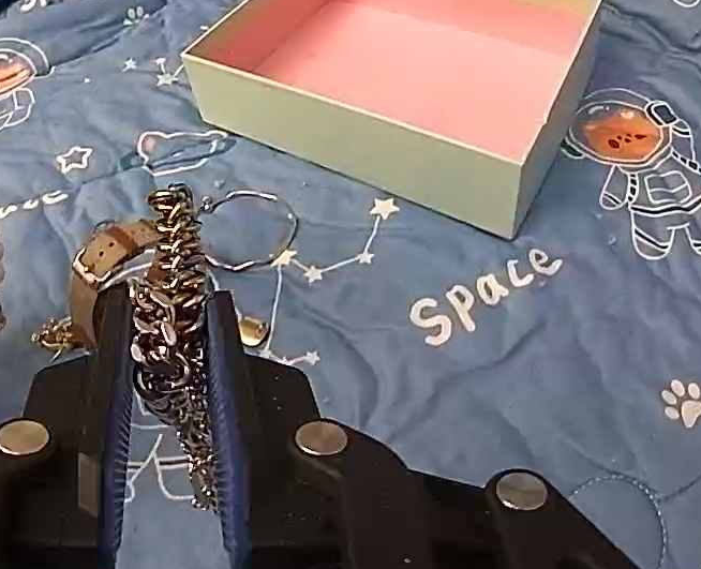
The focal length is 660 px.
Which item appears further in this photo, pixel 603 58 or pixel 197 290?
pixel 603 58

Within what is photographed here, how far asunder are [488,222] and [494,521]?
0.236 metres

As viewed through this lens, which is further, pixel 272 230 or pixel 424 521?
pixel 272 230

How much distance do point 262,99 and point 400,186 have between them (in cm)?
8.5

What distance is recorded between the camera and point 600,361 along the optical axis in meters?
0.266

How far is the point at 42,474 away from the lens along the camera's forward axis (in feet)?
0.242

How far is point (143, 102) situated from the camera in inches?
15.02

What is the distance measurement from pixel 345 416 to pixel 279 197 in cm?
12.6

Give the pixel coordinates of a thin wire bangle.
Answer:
(254,233)

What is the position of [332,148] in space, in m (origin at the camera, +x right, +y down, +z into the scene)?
(-0.008, -0.067, 0.325)

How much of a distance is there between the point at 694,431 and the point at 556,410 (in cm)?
6.3

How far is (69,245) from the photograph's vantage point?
31.6cm

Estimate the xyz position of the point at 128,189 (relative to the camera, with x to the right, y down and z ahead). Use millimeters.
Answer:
(-121, -51, 342)

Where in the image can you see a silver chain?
(174, 308)

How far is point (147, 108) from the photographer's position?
38.0cm

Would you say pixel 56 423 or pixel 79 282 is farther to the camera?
pixel 79 282

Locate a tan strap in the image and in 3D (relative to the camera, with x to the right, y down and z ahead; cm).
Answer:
(109, 254), at (-9.6, -1.1, 25.3)

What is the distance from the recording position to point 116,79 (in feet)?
1.285

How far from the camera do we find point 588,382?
0.860ft

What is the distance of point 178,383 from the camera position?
115mm
